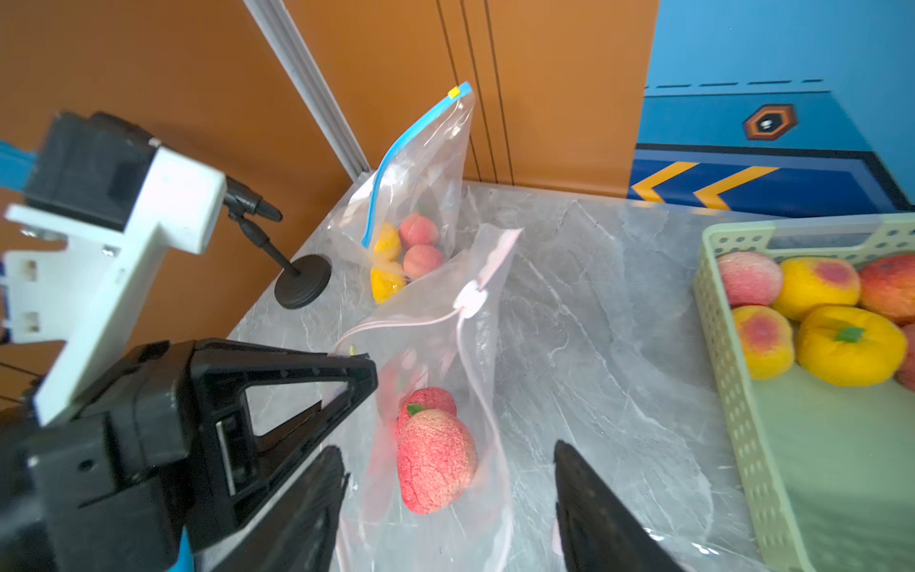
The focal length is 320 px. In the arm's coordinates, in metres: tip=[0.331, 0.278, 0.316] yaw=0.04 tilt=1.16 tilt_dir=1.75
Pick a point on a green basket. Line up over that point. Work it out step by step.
Green basket: pixel (824, 442)
Going straight down, the gripper lands at: (539, 528)
Gap right in the picture: about 0.261 m
Gap up in the picture: about 0.056 m
Picture right, in the arm's axes = (cos(yaw), sin(yaw)) = (cos(0.04), sin(0.04)) = (0.999, 0.040)
Picture up, in the arm's axes = (-sin(yaw), cos(yaw)) = (-0.040, 0.999)
Move = gap right * picture right + gap up * picture up = 0.261 * (0.999, 0.040) + 0.056 * (-0.040, 0.999) = (0.258, 0.066) m
New position = tip + move = (0.331, 0.278) + (0.258, 0.066) = (0.589, 0.344) m
Distance to move = sqrt(0.258^2 + 0.066^2) = 0.266 m
Lined up already (within 0.02 m)? 0.266 >= 0.02, so no
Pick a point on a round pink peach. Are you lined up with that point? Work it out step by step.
Round pink peach: pixel (751, 272)
Going straight down, the gripper lands at: (539, 528)
Gap right in the picture: about 0.252 m
Gap up in the picture: about 0.192 m
Picture right, in the arm's axes = (cos(yaw), sin(yaw)) = (cos(0.04), sin(0.04)) = (0.999, 0.040)
Picture up, in the arm's axes = (-sin(yaw), cos(yaw)) = (-0.040, 0.999)
Move = gap right * picture right + gap up * picture up = 0.252 * (0.999, 0.040) + 0.192 * (-0.040, 0.999) = (0.244, 0.202) m
New position = tip + move = (0.331, 0.278) + (0.244, 0.202) = (0.575, 0.480) m
Distance to move = sqrt(0.244^2 + 0.202^2) = 0.317 m
Lined up (within 0.02 m)? 0.317 >= 0.02, so no
